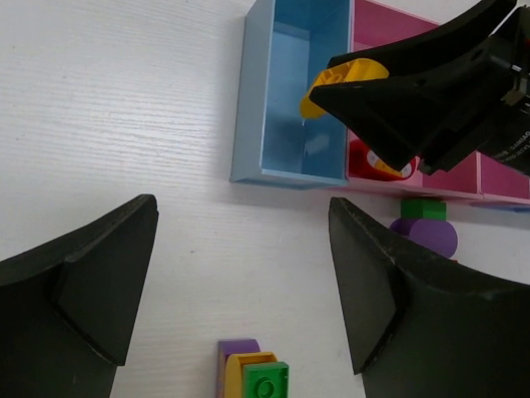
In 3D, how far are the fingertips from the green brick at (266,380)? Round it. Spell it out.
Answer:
nineteen centimetres
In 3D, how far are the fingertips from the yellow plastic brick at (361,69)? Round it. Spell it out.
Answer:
sixteen centimetres
